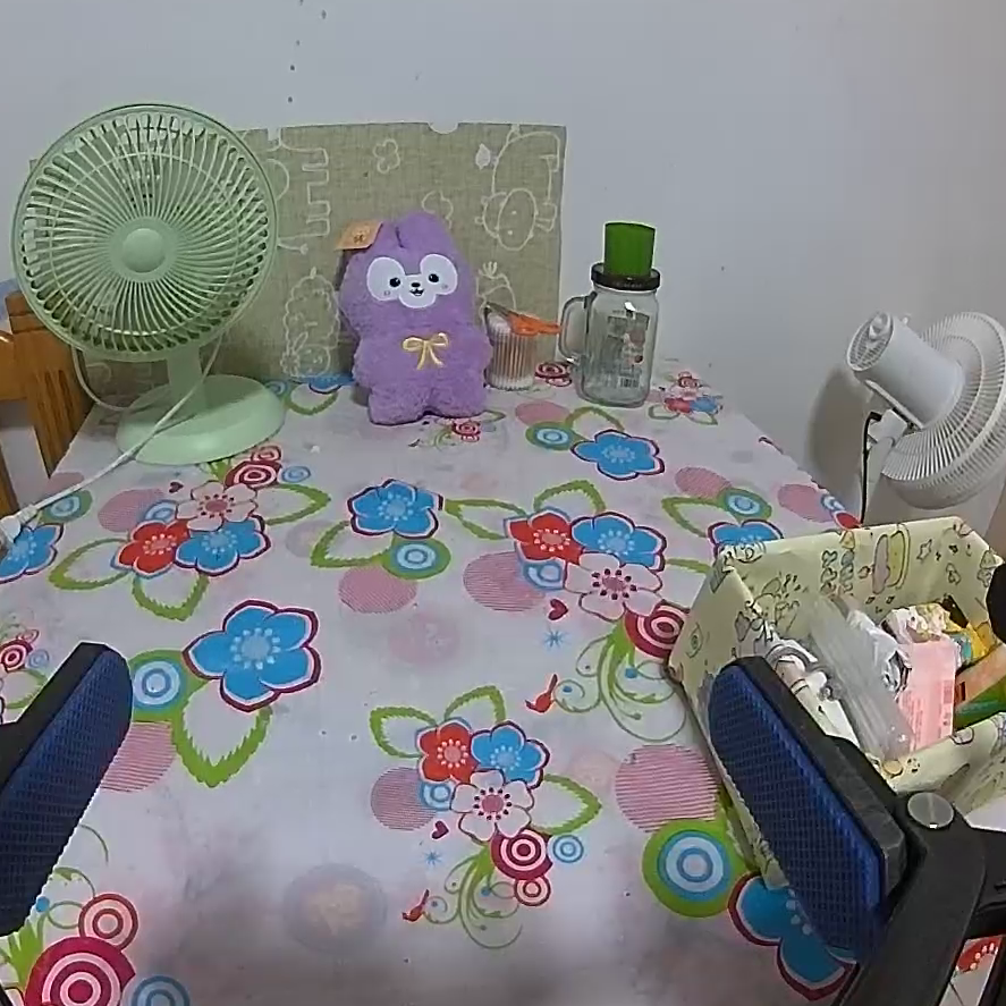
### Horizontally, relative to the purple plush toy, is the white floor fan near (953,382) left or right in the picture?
Right.

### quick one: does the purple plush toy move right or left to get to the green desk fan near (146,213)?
Left.

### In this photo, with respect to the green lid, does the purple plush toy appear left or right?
Left.

